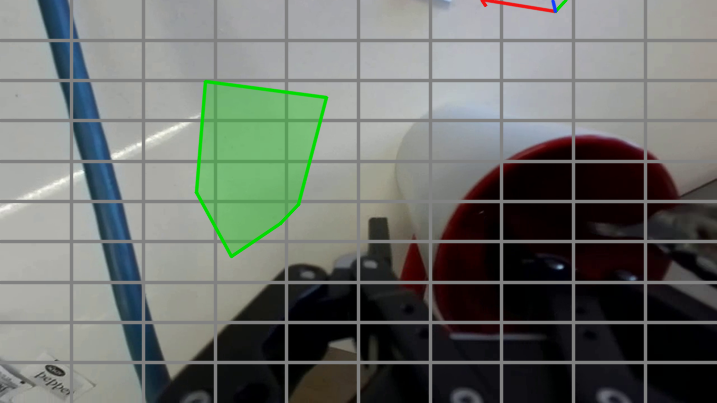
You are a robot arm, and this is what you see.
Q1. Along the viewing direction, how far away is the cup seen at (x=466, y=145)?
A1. 6.2 inches

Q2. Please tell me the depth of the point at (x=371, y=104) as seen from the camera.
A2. 8.8 inches

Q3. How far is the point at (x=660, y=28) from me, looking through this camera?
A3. 8.8 inches

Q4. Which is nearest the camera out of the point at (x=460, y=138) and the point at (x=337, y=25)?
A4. the point at (x=460, y=138)

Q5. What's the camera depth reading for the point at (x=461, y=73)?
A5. 8.8 inches

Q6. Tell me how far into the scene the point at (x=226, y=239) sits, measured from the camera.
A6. 9.7 inches

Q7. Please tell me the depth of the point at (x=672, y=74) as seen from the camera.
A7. 9.3 inches

